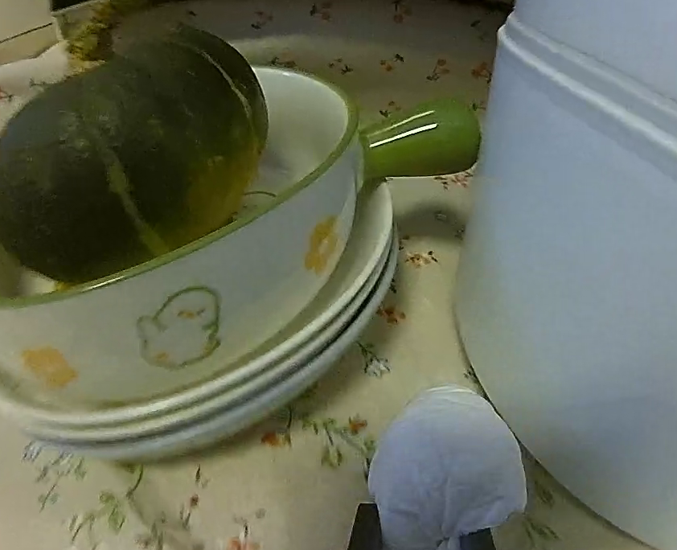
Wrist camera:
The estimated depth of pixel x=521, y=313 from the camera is 129 mm.
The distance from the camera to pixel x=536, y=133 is 112 mm.
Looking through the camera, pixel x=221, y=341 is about 113 mm away.
